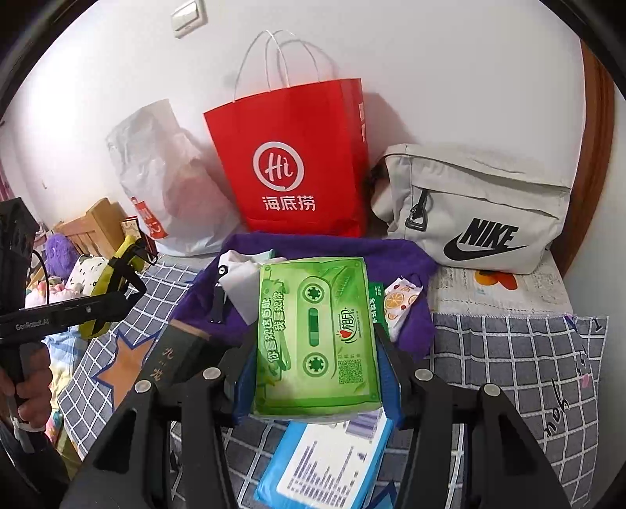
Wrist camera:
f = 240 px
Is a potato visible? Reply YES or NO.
NO
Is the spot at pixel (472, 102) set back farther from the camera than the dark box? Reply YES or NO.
YES
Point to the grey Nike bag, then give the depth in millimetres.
(481, 212), 273 mm
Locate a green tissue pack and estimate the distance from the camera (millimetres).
(315, 337), 94 mm
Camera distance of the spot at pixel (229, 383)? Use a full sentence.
The distance from the camera to the spot at pixel (229, 383) is 69 mm.
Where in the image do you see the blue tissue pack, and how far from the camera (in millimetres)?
(333, 462), 150 mm
